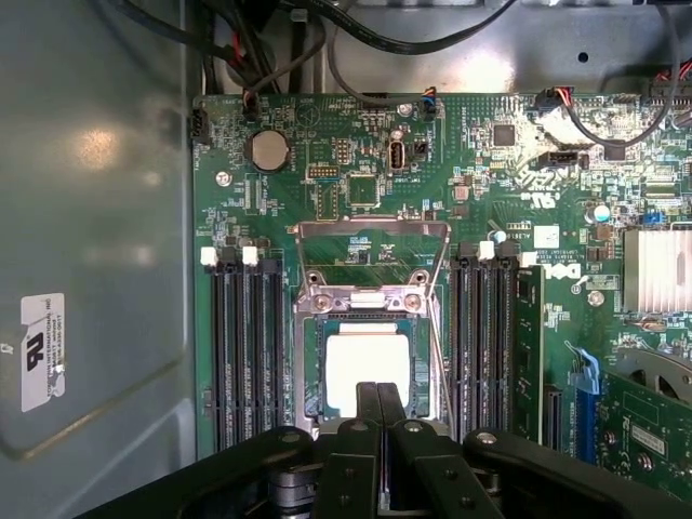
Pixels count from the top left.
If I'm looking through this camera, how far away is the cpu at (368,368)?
8.5 inches.
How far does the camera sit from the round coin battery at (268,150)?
8.6 inches.
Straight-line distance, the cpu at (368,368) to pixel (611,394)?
4.6 inches.
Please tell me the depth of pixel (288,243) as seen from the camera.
8.8 inches.
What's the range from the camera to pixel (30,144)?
4.4 inches.
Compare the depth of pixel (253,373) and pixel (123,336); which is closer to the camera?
Pixel (123,336).
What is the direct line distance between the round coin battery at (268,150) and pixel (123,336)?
4.4 inches.
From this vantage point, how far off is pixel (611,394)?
7.9 inches.
